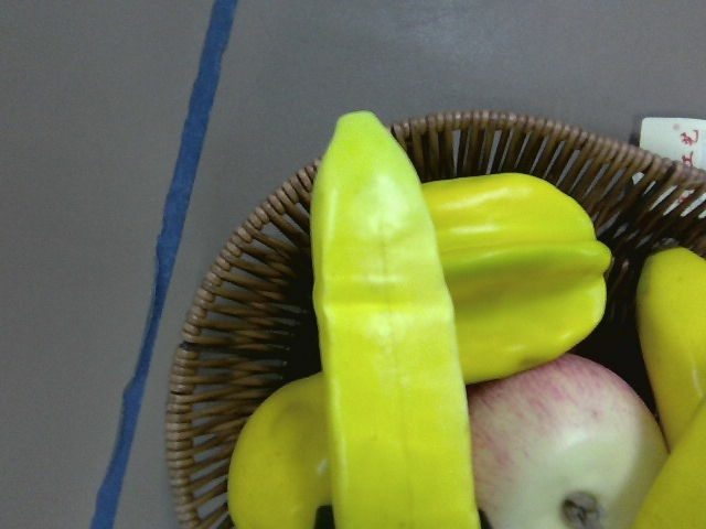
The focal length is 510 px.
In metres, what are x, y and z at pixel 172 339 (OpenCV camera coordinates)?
(-0.081, 0.034, 0.227)

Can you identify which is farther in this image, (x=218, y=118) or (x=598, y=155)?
(x=218, y=118)

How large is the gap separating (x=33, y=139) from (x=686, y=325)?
26.5cm

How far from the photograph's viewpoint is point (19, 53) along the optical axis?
0.22 meters

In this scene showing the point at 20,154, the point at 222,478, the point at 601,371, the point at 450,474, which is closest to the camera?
the point at 450,474

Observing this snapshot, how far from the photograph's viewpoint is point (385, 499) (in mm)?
112

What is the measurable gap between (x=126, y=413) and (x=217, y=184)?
0.11 meters

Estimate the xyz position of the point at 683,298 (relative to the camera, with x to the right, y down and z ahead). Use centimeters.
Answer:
(11.0, 1.2, 17.0)

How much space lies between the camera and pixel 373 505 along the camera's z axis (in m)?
0.11

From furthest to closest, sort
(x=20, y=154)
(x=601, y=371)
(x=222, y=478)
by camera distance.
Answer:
(x=20, y=154) → (x=222, y=478) → (x=601, y=371)

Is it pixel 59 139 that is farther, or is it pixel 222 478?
pixel 59 139

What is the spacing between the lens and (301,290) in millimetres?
205

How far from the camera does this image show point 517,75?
0.23 m

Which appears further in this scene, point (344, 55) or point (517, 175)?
point (344, 55)

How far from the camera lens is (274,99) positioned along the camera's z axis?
225mm

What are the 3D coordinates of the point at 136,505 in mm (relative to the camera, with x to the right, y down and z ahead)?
(-99, 110, 230)

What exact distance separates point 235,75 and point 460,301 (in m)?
0.14

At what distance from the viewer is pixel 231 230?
226mm

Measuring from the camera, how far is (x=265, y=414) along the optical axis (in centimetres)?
17.2

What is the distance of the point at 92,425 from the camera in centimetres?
22.9

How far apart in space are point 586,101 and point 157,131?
0.629 feet

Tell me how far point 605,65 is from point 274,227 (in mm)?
165
